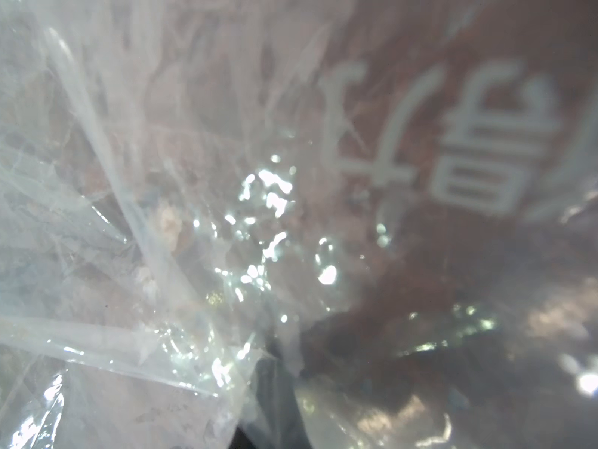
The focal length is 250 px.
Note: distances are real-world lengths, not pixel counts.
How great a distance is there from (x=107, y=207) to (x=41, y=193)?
54 millimetres

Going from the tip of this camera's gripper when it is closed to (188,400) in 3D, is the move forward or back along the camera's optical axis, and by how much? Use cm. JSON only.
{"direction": "forward", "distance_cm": 2.2}

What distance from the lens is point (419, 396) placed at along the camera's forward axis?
79 mm

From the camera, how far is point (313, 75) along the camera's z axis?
0.067 m

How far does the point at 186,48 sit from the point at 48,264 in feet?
0.502

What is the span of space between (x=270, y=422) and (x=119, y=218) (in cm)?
10.4

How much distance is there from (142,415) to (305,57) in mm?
183

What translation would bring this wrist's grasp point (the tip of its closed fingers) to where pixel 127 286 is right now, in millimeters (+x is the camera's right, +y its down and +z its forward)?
(-77, -21, 24)

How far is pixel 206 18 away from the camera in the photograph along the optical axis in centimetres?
7.3

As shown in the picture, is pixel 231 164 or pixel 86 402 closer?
pixel 231 164

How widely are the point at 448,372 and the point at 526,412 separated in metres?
0.018

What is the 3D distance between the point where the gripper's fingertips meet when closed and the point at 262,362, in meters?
0.008

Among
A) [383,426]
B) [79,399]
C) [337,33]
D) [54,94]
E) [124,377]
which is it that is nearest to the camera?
[337,33]

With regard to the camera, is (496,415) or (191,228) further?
(191,228)

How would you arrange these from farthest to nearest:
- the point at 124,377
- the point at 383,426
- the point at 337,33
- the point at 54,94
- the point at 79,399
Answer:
the point at 79,399 → the point at 124,377 → the point at 54,94 → the point at 383,426 → the point at 337,33

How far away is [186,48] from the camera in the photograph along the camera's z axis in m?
0.078

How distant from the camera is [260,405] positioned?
70 mm

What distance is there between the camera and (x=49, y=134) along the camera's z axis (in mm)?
114

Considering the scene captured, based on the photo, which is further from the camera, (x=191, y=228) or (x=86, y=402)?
(x=86, y=402)

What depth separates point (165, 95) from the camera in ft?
0.276

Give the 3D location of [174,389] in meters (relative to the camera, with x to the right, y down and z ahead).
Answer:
(-0.062, 0.077, 0.118)

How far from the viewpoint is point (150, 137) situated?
0.090 m

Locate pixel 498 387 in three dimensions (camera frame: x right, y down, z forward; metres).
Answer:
(0.051, 0.040, 0.072)

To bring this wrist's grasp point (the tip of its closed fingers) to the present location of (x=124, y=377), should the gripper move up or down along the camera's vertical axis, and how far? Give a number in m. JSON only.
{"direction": "down", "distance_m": 0.031}

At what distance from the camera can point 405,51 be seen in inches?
2.35

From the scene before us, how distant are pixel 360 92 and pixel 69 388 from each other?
244 millimetres

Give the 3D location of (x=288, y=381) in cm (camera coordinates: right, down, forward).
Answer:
(-0.4, 4.7, 8.1)
